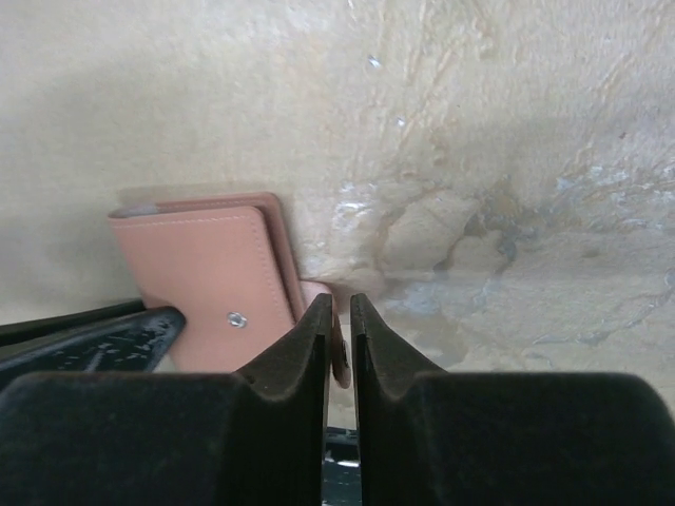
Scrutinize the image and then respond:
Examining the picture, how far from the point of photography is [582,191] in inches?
5.08

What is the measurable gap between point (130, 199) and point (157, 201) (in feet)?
0.048

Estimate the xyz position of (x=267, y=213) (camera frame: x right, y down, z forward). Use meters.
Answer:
(-0.031, -0.018, 0.164)

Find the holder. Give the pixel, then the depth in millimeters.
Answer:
[200,274], 178 millimeters

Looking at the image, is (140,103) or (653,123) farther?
(140,103)

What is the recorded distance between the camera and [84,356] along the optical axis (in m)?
0.164

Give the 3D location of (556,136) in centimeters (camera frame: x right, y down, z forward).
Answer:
(6.4, -3.7, 12.3)

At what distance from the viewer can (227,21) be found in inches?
5.23

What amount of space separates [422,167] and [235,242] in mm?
79

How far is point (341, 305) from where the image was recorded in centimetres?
18.0

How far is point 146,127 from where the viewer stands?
6.37 inches

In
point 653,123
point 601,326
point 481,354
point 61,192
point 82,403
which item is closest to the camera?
point 82,403

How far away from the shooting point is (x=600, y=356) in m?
0.157

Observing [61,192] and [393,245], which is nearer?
[393,245]

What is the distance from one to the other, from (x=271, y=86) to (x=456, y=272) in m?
0.094

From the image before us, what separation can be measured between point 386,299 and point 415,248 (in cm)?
2.8

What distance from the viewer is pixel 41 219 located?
0.678 feet

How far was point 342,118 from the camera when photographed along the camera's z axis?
13.9 cm
